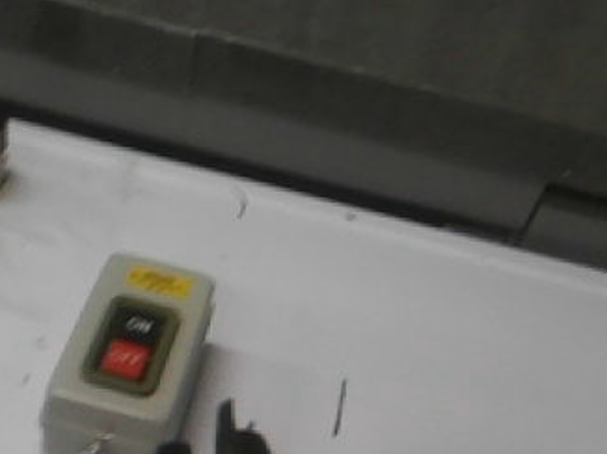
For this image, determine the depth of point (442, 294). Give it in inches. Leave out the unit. 21.5
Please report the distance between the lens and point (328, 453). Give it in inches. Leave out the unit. 17.2
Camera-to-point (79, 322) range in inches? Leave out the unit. 15.7
